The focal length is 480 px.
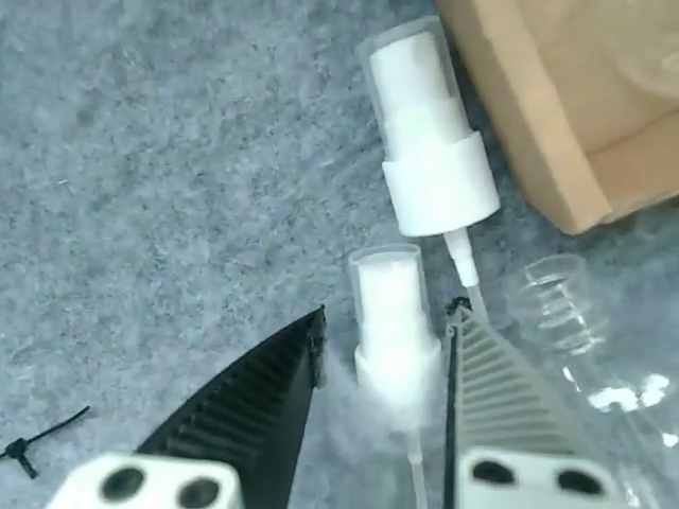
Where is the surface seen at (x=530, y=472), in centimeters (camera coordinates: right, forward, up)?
(2.7, 6.7, -3.0)

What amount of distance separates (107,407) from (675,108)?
0.562 ft

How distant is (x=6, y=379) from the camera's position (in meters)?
0.152

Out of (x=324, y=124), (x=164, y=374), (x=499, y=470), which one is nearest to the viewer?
(x=499, y=470)

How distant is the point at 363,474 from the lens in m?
0.144

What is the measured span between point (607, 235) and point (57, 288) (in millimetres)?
149

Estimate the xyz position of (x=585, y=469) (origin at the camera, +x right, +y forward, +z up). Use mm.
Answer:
(34, 66, -30)

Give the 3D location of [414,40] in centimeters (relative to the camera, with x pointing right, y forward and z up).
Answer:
(1.5, 9.4, 4.2)

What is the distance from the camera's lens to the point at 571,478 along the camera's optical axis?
0.216 feet

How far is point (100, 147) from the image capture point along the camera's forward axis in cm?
12.5

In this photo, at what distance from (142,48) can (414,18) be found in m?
0.065

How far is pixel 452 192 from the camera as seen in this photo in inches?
3.80

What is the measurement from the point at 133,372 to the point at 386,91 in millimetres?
110

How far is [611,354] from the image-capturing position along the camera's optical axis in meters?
0.123

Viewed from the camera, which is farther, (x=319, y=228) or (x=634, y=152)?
(x=319, y=228)

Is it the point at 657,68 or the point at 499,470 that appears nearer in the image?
the point at 499,470

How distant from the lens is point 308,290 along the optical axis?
5.09 inches

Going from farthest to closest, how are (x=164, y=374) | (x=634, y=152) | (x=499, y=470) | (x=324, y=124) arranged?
(x=164, y=374) > (x=324, y=124) > (x=634, y=152) > (x=499, y=470)

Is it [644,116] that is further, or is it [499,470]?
[644,116]

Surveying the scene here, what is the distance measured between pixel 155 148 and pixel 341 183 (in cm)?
4.9

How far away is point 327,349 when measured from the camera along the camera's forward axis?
0.437 ft

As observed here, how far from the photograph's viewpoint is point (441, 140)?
0.313 feet

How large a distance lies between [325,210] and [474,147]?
0.042m
